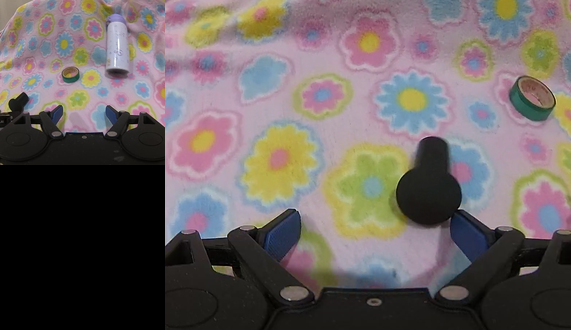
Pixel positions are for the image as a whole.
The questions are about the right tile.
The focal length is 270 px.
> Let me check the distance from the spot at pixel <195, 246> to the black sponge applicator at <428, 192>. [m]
0.116m
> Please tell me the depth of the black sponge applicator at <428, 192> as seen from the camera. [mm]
145mm
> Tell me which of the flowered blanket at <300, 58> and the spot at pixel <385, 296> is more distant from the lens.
The flowered blanket at <300, 58>
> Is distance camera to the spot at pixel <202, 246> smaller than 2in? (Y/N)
N
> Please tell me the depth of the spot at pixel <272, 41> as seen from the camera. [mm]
237mm
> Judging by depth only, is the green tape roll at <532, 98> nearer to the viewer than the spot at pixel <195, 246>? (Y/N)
N
